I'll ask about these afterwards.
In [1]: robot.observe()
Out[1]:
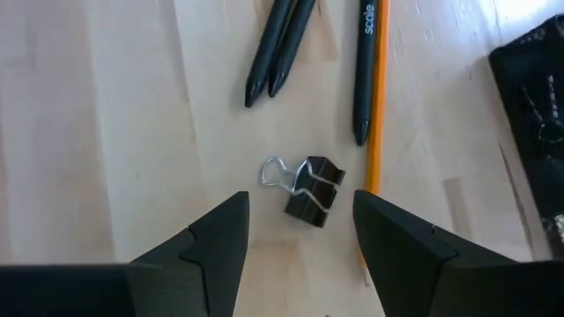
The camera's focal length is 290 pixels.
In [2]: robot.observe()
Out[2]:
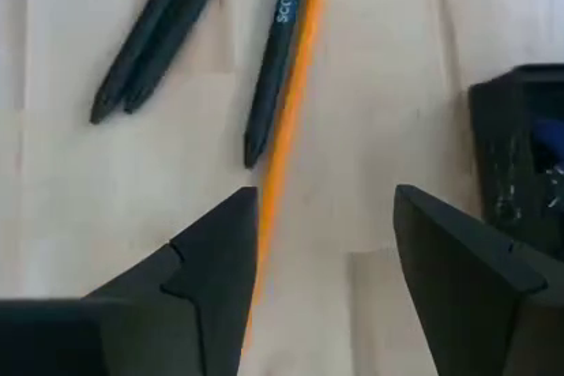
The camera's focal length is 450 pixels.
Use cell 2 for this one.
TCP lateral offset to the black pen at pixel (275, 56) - left by 19 mm
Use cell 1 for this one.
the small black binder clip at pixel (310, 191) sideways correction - right by 4 mm
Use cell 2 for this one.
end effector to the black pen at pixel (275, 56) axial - 97 mm
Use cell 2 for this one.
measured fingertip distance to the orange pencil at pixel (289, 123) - 87 mm
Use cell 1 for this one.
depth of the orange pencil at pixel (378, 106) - 161 mm
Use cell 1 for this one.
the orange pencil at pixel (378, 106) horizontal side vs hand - right
